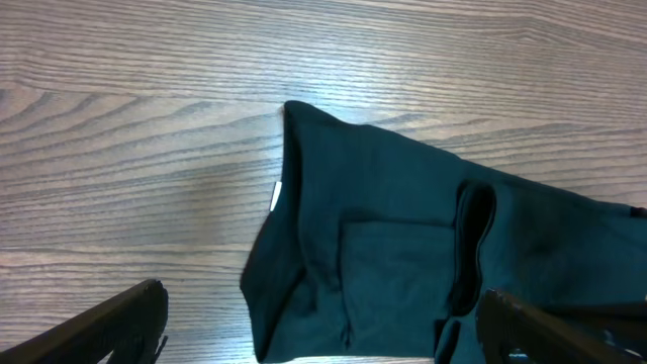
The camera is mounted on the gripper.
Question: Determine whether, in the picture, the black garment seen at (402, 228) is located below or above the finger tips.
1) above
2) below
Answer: 1

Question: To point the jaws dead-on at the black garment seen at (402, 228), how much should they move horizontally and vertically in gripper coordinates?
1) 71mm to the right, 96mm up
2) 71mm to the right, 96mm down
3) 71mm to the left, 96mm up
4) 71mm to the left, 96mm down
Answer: 2

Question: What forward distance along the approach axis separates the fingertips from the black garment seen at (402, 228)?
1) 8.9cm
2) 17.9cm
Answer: 2

